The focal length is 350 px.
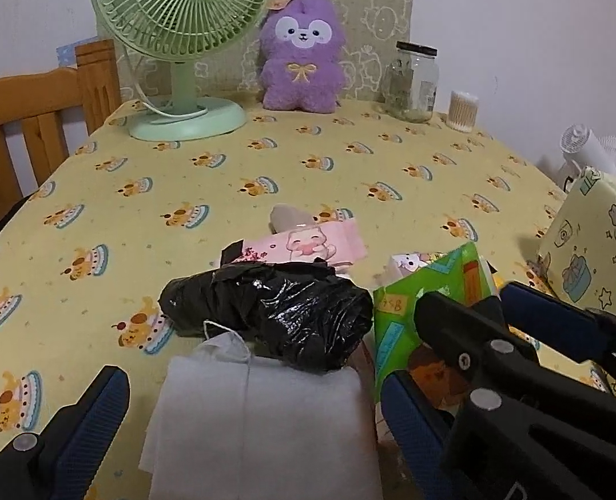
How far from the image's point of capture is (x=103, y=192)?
0.953 ft

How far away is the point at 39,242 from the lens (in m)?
0.224

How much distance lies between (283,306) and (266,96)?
47.9cm

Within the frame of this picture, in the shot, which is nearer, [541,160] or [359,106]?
[359,106]

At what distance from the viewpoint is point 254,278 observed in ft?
0.500

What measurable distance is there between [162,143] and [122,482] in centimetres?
39.1

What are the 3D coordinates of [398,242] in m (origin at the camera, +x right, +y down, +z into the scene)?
(0.070, -0.007, 0.264)

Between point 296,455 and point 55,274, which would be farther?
point 55,274

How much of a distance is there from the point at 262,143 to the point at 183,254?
0.224 m

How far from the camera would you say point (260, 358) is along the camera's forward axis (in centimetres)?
14.4

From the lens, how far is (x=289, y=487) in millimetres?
101

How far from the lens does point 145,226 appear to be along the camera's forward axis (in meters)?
0.252

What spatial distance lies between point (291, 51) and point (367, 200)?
1.084 ft

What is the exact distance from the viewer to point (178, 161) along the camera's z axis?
35.3cm

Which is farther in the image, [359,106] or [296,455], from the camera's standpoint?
[359,106]

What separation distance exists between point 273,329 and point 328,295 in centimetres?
2.8

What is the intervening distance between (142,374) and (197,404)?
0.167 feet

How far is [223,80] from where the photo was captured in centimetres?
59.2

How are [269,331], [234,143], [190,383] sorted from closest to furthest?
[190,383]
[269,331]
[234,143]

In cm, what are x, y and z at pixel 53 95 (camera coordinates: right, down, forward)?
(-47.0, -31.3, 49.8)

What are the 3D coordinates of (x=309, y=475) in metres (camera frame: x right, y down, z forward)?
(0.003, 0.078, 0.105)

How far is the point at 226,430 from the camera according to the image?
112 mm

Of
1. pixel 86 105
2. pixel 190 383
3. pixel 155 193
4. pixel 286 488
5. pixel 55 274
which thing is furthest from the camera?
pixel 86 105
